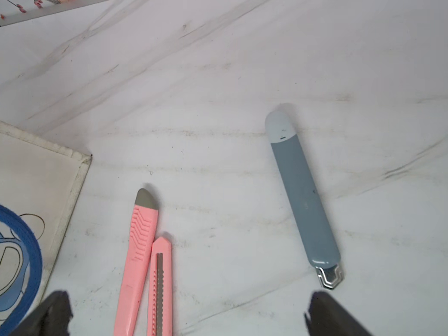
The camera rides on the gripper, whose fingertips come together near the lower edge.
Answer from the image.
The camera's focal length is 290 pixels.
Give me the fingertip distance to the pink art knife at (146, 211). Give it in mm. 251 mm
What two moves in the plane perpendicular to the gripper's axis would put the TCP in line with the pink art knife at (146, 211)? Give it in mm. left by 50 mm, down by 128 mm
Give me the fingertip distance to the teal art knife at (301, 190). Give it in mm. 216 mm
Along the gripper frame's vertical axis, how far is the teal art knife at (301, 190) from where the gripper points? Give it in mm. down by 73 mm
